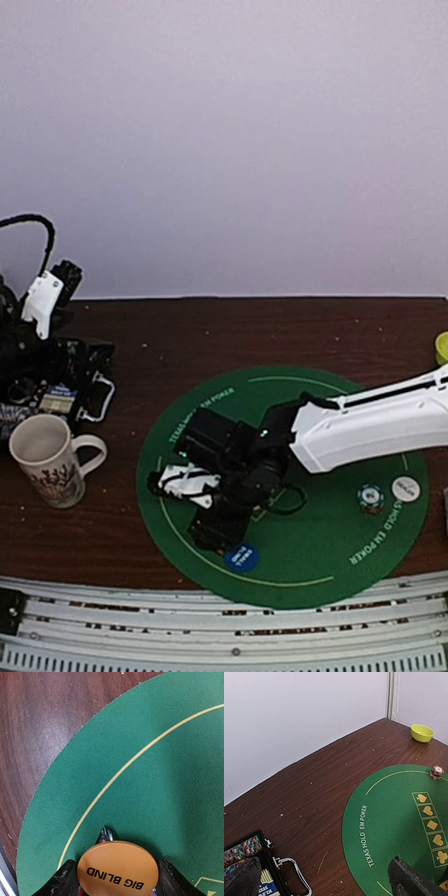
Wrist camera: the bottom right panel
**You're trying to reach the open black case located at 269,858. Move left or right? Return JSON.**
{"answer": "left"}

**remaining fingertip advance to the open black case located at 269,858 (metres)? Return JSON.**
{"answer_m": 0.146}

